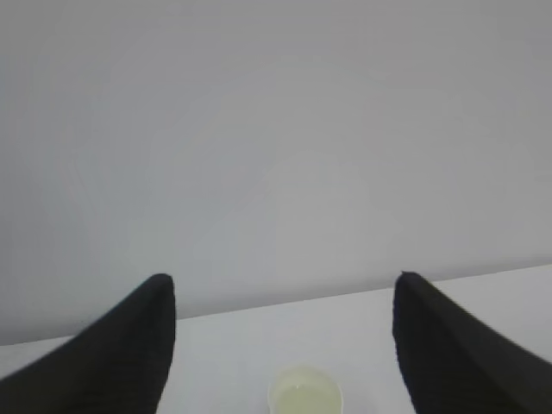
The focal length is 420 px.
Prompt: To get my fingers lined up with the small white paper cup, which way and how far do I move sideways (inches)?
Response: 0.9 inches to the right

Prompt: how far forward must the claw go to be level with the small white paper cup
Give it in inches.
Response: about 7.7 inches

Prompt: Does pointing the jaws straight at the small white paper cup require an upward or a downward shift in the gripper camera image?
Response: down

